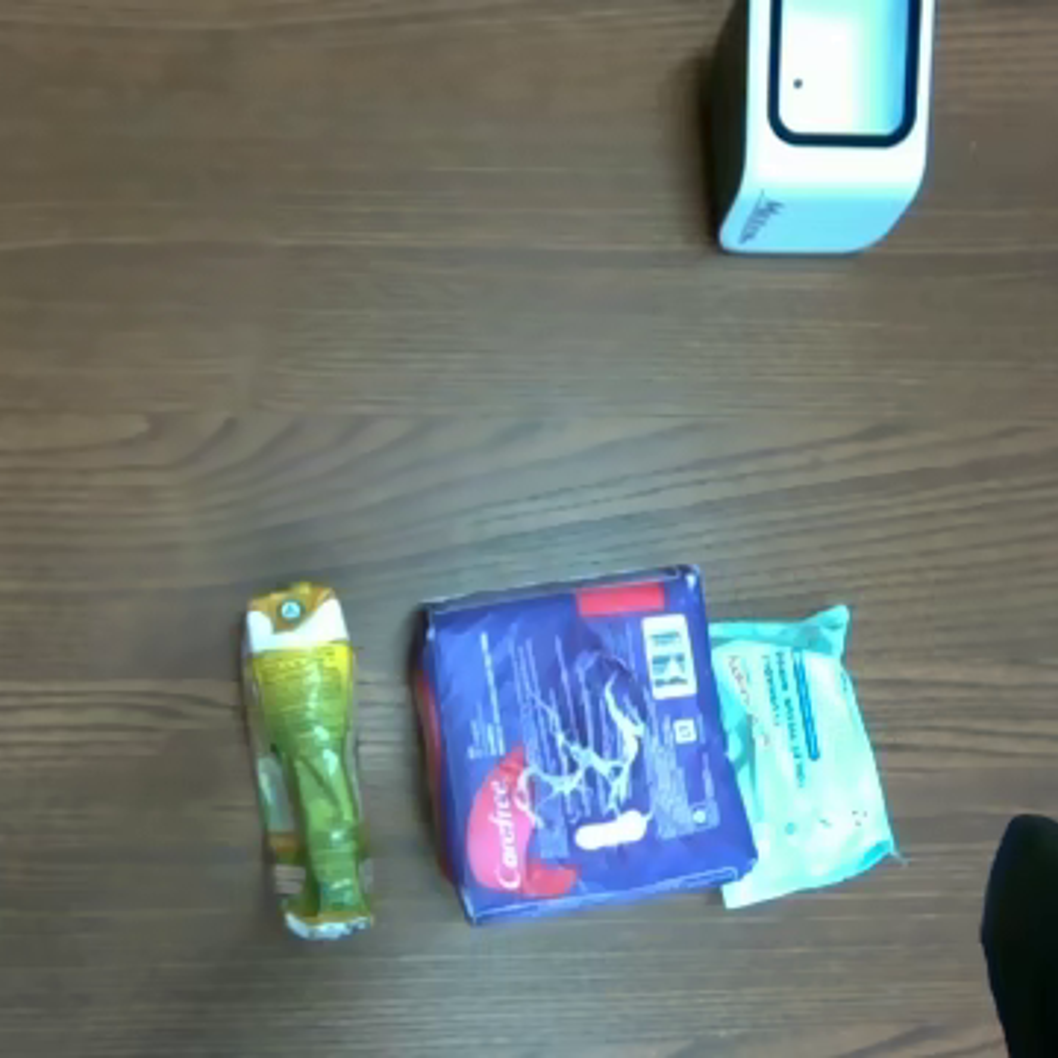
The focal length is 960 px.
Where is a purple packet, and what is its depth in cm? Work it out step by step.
Pixel: (586, 789)
Endpoints: (555, 586), (606, 899)
Size in pixels = √((606 − 555)² + (899 − 586)²) = 317 px
Actual size ≈ 12.5 cm
Distance = focal length × actual size ÷ size in pixels = 960 × 12.5 ÷ 317 = 37.9 cm
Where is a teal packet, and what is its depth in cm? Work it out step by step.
Pixel: (800, 750)
Endpoints: (774, 624), (811, 886)
Size in pixels = √((811 − 774)² + (886 − 624)²) = 265 px
Actual size ≈ 11.4 cm
Distance = focal length × actual size ÷ size in pixels = 960 × 11.4 ÷ 265 = 41.3 cm
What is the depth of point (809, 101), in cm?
43.6
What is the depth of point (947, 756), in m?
0.453
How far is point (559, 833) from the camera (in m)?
0.372
